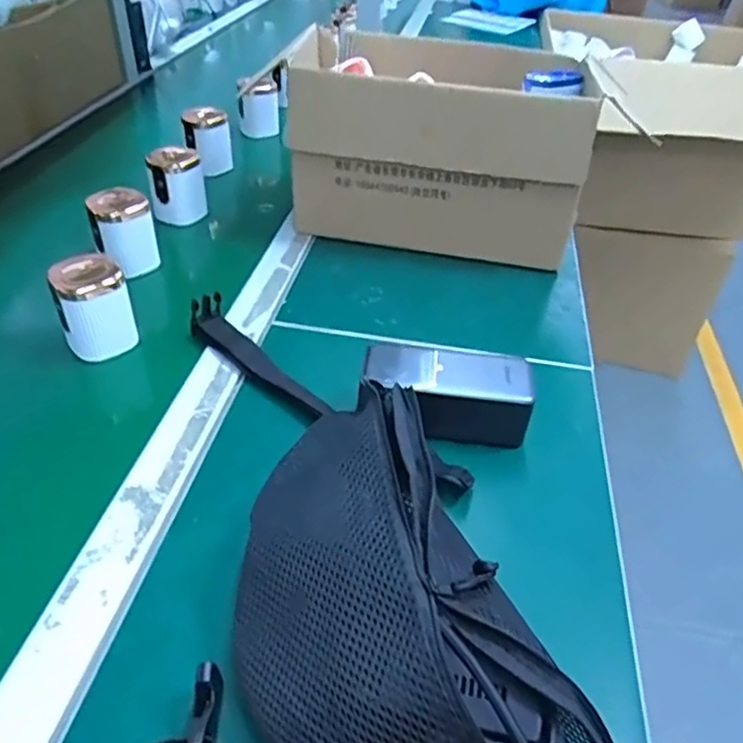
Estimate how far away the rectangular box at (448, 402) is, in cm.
49.5
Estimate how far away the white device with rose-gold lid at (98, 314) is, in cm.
55.2
